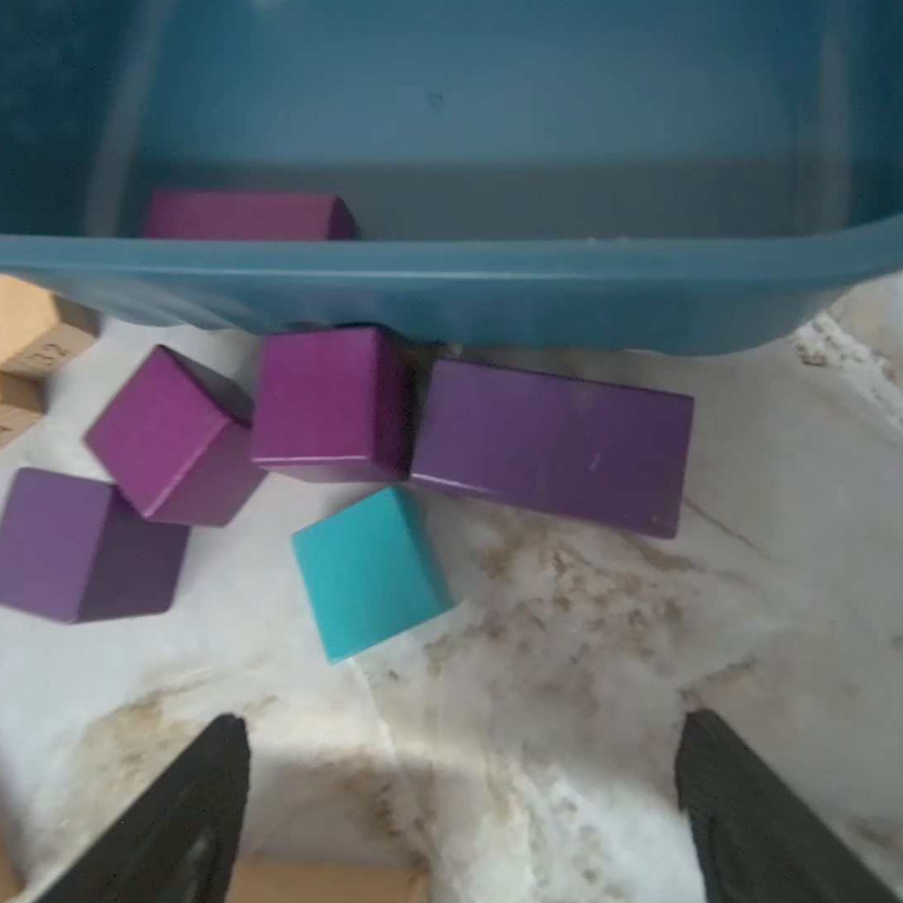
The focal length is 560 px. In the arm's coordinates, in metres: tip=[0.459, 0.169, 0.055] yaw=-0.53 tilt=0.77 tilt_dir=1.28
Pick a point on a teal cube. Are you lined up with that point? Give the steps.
Teal cube: pixel (371, 570)
Going straight down, the gripper lands at: (505, 704)
Error right in the image ≈ -0.029 m
Error up in the image ≈ 0.028 m
Image right, in the arm's axes = (cos(yaw), sin(yaw)) = (cos(-0.53), sin(-0.53)) = (0.863, -0.506)
Image up, in the arm's axes = (-sin(yaw), cos(yaw)) = (0.506, 0.863)
Move = error right * image right + error up * image up = -0.029 * (0.863, -0.506) + 0.028 * (0.506, 0.863) = (-0.011, 0.039) m
Goal = tip + move = (0.459, 0.169) + (-0.011, 0.039) = (0.448, 0.208) m
Length of the move = sqrt((-0.011)^2 + 0.039^2) = 0.041 m
Lined up (within 0.02 m)? 0.041 >= 0.02, so no
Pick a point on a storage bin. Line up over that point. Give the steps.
Storage bin: pixel (455, 265)
Going straight down, the gripper lands at: (505, 704)
Error right in the image ≈ 0.002 m
Error up in the image ≈ 0.070 m
Image right, in the arm's axes = (cos(yaw), sin(yaw)) = (cos(-0.53), sin(-0.53)) = (0.863, -0.506)
Image up, in the arm's axes = (-sin(yaw), cos(yaw)) = (0.506, 0.863)
Move = error right * image right + error up * image up = 0.002 * (0.863, -0.506) + 0.070 * (0.506, 0.863) = (0.037, 0.059) m
Goal = tip + move = (0.459, 0.169) + (0.037, 0.059) = (0.496, 0.228) m
Length of the move = sqrt(0.037^2 + 0.059^2) = 0.070 m
Already lined up (within 0.02 m)? 0.070 >= 0.02, so no
